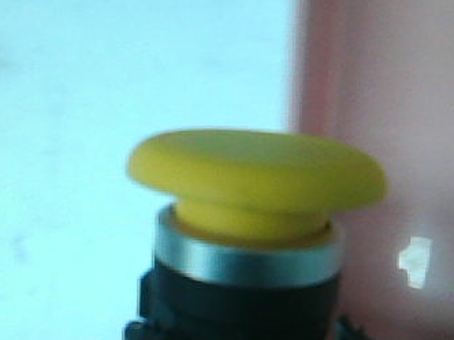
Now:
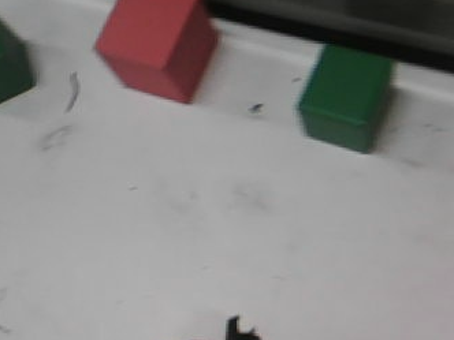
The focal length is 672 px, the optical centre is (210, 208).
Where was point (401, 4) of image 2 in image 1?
out of view
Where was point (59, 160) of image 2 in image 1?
out of view
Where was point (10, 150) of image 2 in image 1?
out of view
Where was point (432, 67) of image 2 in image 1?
out of view
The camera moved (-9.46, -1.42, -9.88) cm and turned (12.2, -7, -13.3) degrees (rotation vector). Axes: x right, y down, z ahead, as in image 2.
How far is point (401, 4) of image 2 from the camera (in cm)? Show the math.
Same point in image 1: out of view, so can't triangulate
Depth by eye ~ 40.3 cm
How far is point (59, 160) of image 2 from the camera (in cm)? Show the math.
Same point in image 1: out of view, so can't triangulate
Depth by eye ~ 53.2 cm
